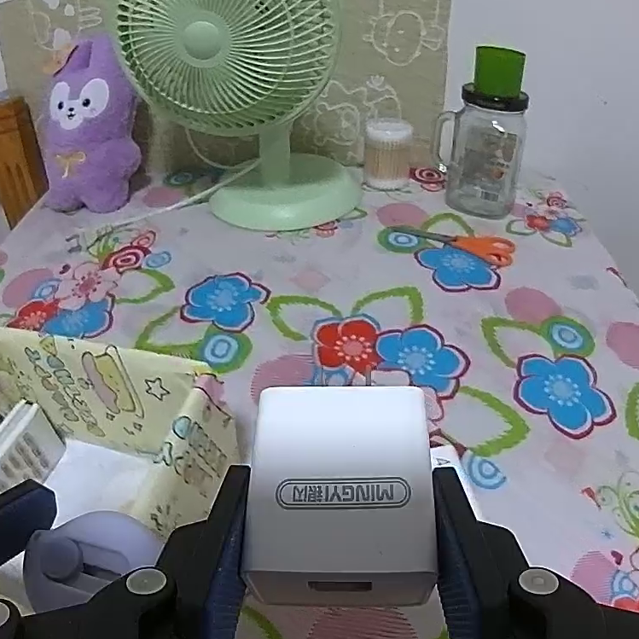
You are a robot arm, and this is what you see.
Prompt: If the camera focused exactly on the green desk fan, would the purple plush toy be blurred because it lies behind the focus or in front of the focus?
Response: behind the focus

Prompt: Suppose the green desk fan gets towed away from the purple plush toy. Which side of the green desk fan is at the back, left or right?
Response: left

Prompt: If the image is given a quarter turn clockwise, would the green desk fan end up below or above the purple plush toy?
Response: below

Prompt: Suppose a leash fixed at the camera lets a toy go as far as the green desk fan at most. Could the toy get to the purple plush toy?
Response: no

